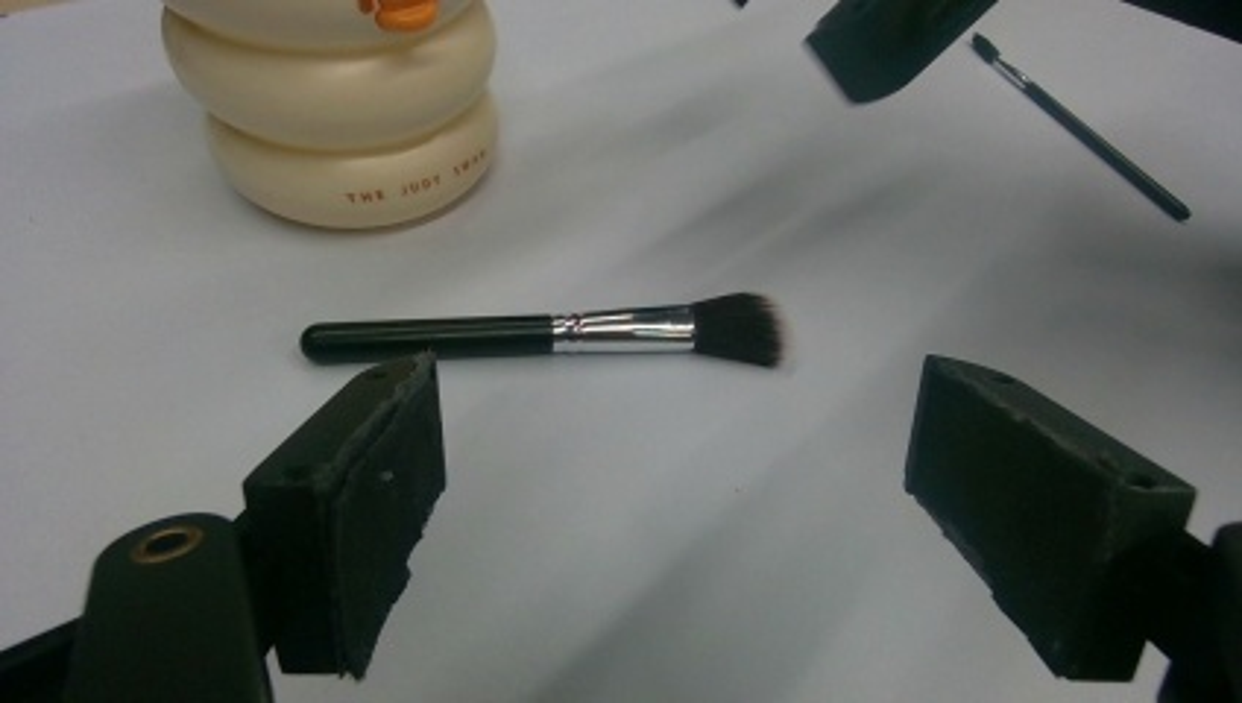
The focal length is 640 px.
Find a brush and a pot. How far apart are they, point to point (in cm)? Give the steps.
Brush: at (543, 332), depth: about 20.0 cm
Pot: at (338, 118), depth: about 18.9 cm
Offset across the image: about 8.8 cm
Depth offset = 20.0 - 18.9 = 1.1 cm
Total distance = sqrt(offset across the image^2 + depth offset^2) = sqrt(8.8^2 + 1.1^2) = 8.9 cm
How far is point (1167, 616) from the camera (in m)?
0.063
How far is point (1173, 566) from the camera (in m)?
0.063
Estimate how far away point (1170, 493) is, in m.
0.062
